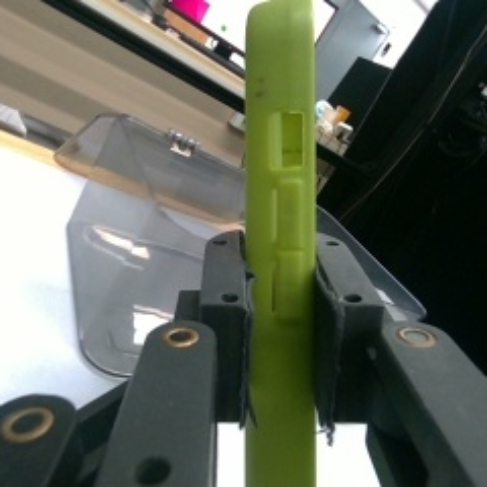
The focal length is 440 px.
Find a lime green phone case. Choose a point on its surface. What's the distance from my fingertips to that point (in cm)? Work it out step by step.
Where the fingertips would meet: at (269, 268), depth ~ 11.2 cm
Lime green phone case: at (279, 35), depth ~ 9.1 cm
Forward = object depth - fingertip depth = 9.1 - 11.2 = -2.1 cm
Right of the fingertips ~ 0.0 cm
Down from the fingertips ~ -5.0 cm
Straight-line distance = sqrt(forward**2 + right**2 + down**2) = sqrt((-2.1)**2 + 0.0**2 + (-5.0)**2) = 5.4 cm
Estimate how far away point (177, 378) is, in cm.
6.2
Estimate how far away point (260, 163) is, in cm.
9.2
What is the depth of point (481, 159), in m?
1.44
